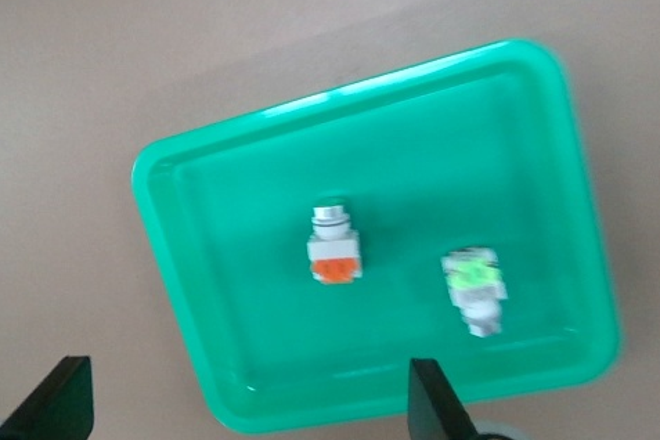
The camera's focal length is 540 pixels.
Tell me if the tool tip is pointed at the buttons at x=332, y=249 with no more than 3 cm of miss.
No

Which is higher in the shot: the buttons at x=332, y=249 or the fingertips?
The buttons at x=332, y=249

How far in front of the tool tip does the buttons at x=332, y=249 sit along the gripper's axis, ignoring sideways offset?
24.2 cm

